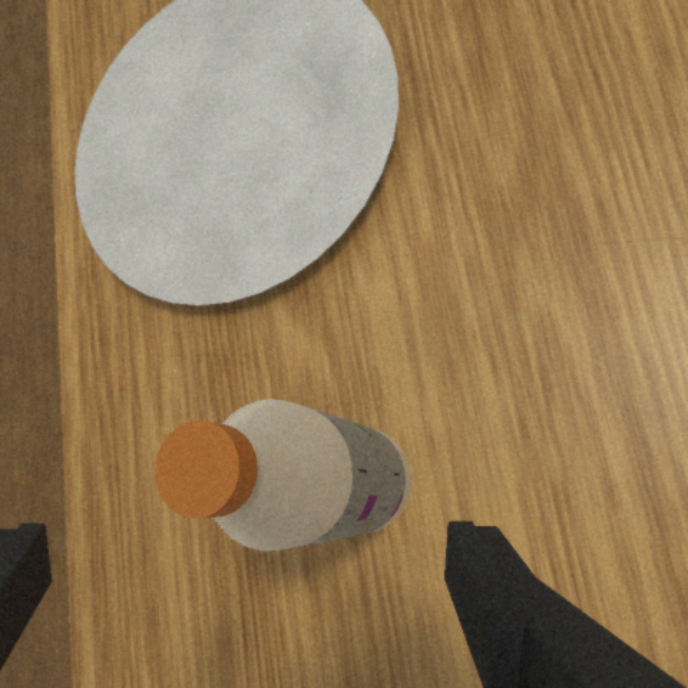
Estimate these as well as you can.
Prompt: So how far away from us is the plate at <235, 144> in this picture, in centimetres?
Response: 43.6 cm

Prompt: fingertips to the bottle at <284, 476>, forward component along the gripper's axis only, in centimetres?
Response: 8.3 cm

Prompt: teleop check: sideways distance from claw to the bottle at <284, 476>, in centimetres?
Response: 0.6 cm to the right

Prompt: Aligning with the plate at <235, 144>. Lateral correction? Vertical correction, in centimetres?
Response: 2.9 cm to the left, then 8.9 cm up

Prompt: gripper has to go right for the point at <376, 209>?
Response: yes

